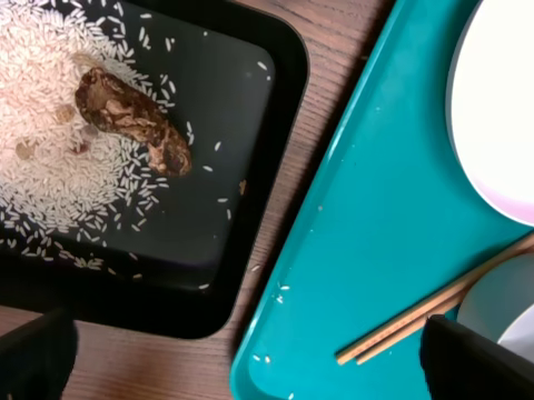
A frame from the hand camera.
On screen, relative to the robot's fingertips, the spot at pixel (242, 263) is higher.
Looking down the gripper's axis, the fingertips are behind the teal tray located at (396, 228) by 5.8 inches.
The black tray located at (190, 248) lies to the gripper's left.
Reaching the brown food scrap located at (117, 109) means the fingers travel 2.7 inches left, 1.3 inches up and 4.6 inches forward.
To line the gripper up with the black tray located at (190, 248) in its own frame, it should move 1.5 inches left and 2.5 inches down.
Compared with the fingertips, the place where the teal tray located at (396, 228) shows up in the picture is higher.
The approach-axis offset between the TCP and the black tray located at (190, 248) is 5.2 inches.
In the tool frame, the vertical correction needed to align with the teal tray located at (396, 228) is 2.2 inches down.
